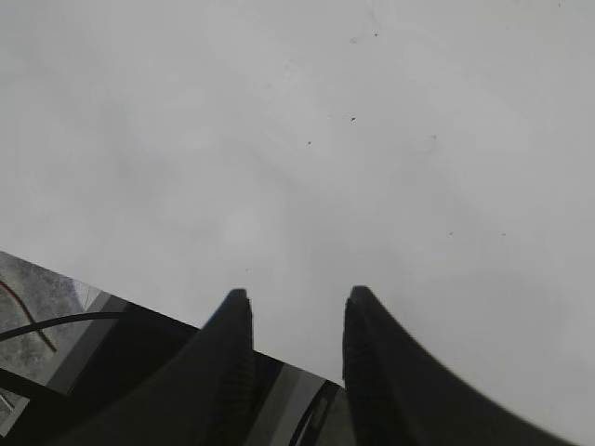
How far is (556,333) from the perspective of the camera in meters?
0.312

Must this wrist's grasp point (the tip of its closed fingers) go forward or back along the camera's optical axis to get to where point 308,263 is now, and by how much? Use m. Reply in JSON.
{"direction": "forward", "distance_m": 0.209}

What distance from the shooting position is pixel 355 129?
12.22 inches

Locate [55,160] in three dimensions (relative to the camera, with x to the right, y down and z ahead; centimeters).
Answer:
(-18.3, -3.4, 34.5)

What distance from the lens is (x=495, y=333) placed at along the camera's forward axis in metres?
0.318

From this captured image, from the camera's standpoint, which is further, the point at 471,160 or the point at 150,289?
the point at 150,289

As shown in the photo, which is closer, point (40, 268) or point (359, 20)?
point (359, 20)

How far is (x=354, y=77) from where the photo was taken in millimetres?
305

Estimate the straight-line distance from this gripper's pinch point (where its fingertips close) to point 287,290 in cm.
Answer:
21.8

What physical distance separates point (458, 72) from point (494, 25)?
1.35 inches

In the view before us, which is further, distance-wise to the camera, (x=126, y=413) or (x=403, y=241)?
(x=403, y=241)

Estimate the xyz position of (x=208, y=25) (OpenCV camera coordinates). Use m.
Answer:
(-0.062, -0.123, 0.313)

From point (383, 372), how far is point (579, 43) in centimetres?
28.8

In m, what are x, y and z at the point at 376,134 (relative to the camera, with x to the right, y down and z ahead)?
(0.052, -0.048, 0.309)

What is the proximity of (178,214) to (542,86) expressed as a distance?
260 millimetres

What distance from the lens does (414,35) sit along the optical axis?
0.971ft

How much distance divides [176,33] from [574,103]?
0.265 m

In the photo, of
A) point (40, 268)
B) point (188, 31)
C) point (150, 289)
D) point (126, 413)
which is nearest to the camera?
point (126, 413)

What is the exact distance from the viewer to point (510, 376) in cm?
32.1

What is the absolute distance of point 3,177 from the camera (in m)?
0.354

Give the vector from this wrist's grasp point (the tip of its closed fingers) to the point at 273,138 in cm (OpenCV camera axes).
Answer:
(-1.7, -7.2, 19.8)

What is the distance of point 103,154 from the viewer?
339 millimetres

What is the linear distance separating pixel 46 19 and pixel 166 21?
90 millimetres

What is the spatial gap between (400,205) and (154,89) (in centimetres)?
19.1

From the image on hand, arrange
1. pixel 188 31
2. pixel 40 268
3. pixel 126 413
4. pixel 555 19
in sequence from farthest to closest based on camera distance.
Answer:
1. pixel 40 268
2. pixel 188 31
3. pixel 555 19
4. pixel 126 413

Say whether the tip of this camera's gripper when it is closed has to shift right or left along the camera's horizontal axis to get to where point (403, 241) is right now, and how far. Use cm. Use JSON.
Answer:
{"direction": "right", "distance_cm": 7.3}

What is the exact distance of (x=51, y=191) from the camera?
0.350m
